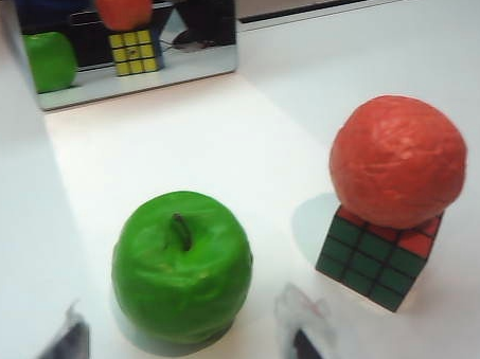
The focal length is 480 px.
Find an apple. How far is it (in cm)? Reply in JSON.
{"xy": [183, 259], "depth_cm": 24.9}
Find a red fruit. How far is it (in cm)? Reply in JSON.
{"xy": [397, 151], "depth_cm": 24.5}
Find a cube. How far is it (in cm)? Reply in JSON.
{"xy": [378, 261], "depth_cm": 29.4}
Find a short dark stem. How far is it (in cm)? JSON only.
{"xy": [183, 231], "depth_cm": 26.0}
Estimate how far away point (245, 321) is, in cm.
29.7
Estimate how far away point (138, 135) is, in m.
0.41
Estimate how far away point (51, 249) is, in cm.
32.1
